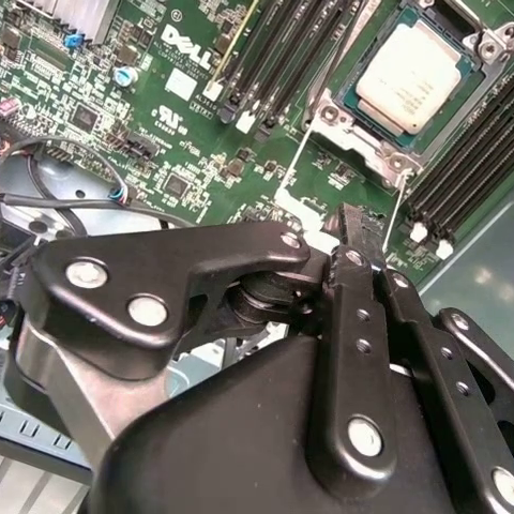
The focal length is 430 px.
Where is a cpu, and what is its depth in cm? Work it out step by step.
Position in the image: (413, 75)
Edge pixels: (378, 51), (444, 101)
Size in the image = sqrt((444 - 378)^2 + (101 - 51)^2) = 83 px
True size ≈ 4.3 cm
Distance from the camera = focal length * true size / size in the image = 430 * 4.3 / 83 = 22.3 cm
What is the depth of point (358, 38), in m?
0.208
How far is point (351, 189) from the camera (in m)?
0.250
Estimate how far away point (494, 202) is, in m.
0.253
